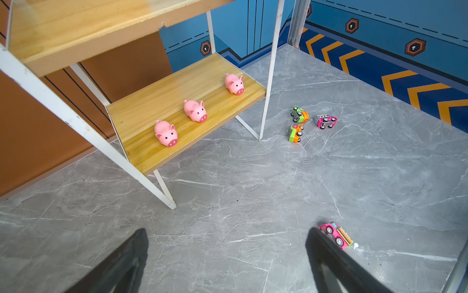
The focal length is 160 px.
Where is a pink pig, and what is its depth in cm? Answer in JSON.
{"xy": [164, 129], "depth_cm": 27.1}
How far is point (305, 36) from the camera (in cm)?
74.1
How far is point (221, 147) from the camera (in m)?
0.470
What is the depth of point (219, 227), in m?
0.359
